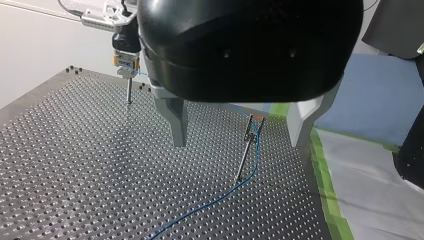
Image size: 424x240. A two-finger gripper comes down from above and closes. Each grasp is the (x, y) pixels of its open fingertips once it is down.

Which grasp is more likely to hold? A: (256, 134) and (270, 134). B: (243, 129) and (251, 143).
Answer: B

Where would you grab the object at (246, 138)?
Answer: [[242, 136], [256, 136]]

